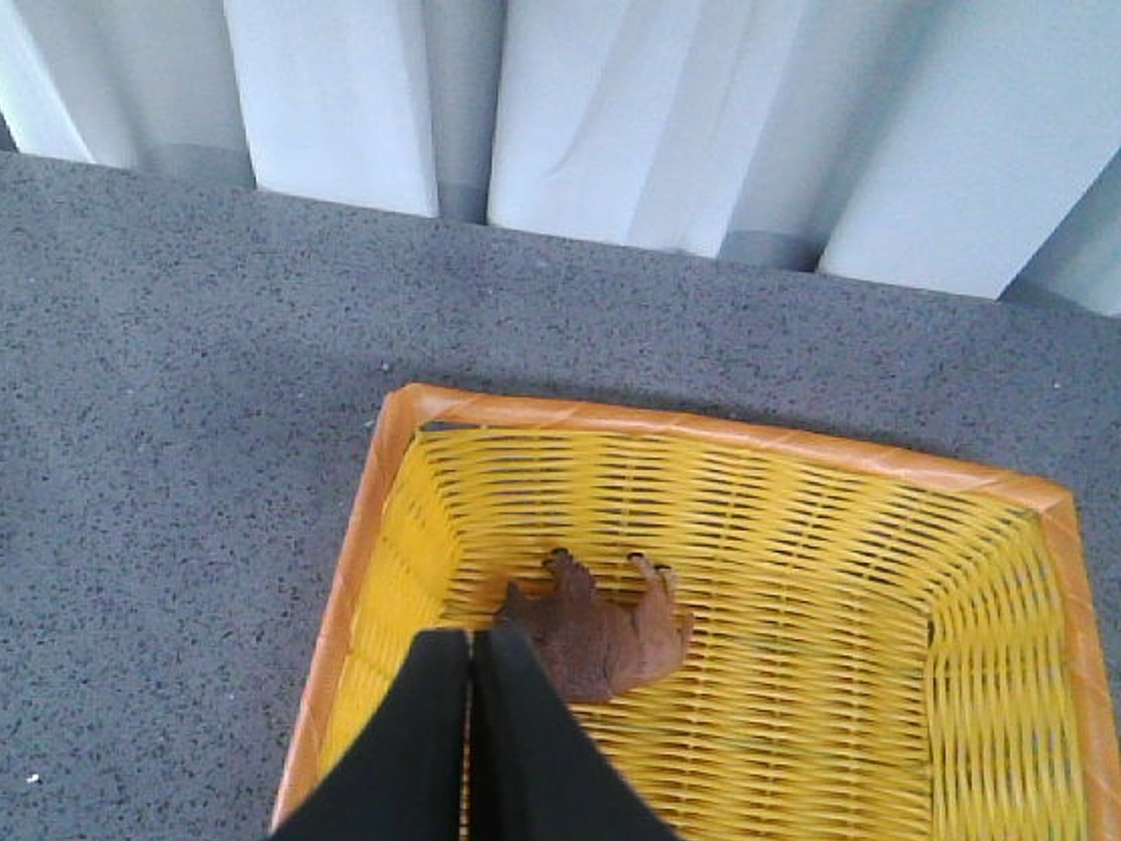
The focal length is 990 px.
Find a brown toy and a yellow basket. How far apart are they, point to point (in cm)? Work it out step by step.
Brown toy: pixel (603, 650), depth ≈ 40.1 cm
Yellow basket: pixel (882, 725), depth ≈ 41.3 cm
Gap in the image plane ≈ 12.1 cm
Depth gap = 41.3 - 40.1 = 1.2 cm
Distance = sqrt(gap in the image plane^2 + depth gap^2) = sqrt(12.1^2 + 1.2^2) = 12.2 cm
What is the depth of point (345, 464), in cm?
47.0
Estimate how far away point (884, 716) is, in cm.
41.5
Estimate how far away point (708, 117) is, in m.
0.453
